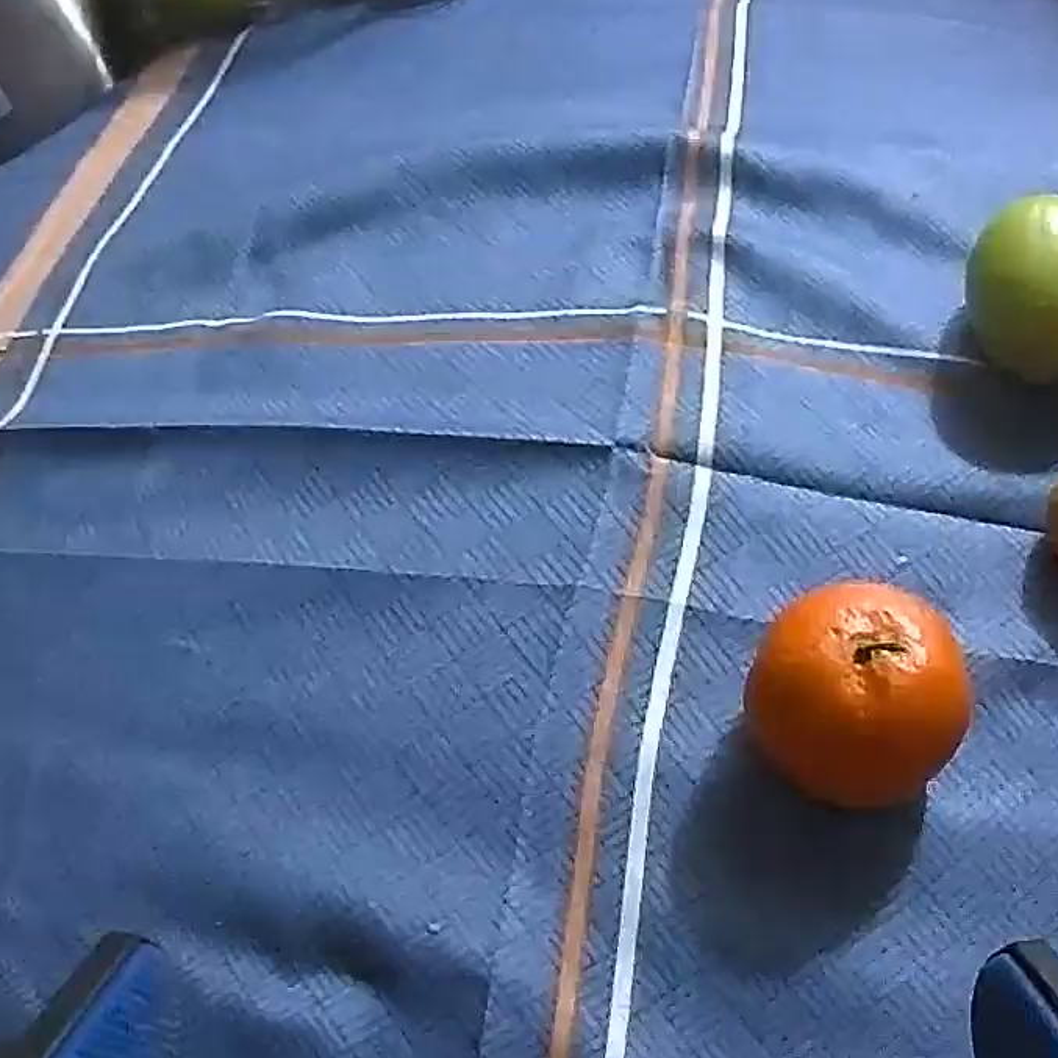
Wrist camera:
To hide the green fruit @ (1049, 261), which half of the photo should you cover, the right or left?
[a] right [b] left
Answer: a
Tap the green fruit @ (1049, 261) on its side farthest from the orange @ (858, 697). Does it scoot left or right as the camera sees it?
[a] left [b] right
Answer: a
